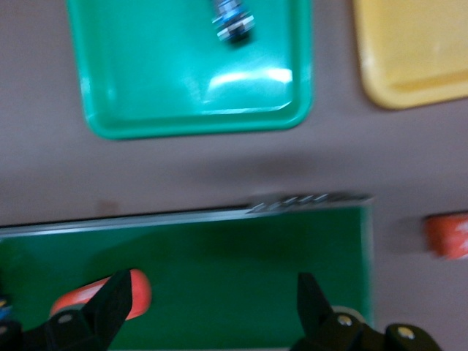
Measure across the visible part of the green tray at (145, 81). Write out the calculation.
True size ≈ 25.7 cm
Edges: (77, 69), (311, 69)
Apparent size = 311 - 77 = 234 px
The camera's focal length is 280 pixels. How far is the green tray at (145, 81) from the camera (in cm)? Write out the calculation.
Distance from the camera = focal length × true size / apparent size = 280 × 25.7 / 234 = 30.8 cm
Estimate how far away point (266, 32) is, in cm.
30.3
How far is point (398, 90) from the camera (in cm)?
28.5
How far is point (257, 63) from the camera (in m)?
0.31
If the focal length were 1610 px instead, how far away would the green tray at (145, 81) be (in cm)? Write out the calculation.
Distance from the camera = focal length × true size / apparent size = 1610 × 25.7 / 234 = 176.8 cm
